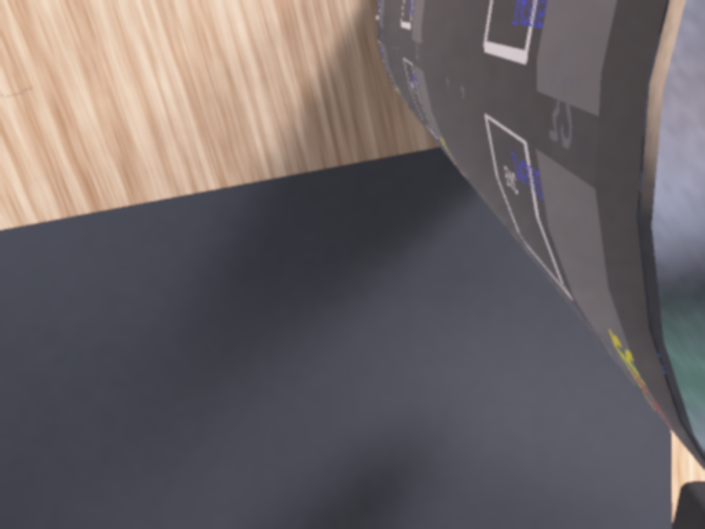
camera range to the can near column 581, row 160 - 29 mm
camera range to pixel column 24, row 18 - 141 mm
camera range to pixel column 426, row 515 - 191 mm
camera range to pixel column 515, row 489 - 189 mm
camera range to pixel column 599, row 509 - 193 mm
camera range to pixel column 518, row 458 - 185 mm
